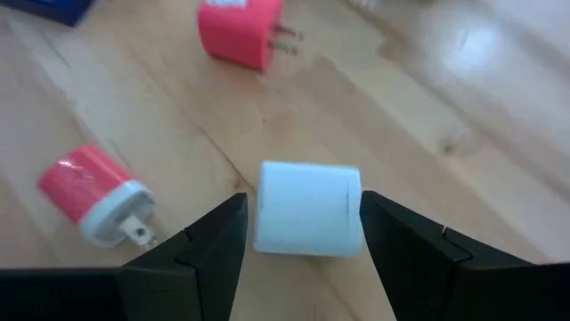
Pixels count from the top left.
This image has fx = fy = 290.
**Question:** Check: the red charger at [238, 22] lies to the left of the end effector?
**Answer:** yep

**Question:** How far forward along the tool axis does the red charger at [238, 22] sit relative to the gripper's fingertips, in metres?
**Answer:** 0.068 m

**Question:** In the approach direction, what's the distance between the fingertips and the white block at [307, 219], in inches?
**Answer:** 0.3 in

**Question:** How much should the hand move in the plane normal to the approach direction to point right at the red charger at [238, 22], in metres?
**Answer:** left 0.034 m and up 0.070 m

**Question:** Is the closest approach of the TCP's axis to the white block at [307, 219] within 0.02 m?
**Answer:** yep

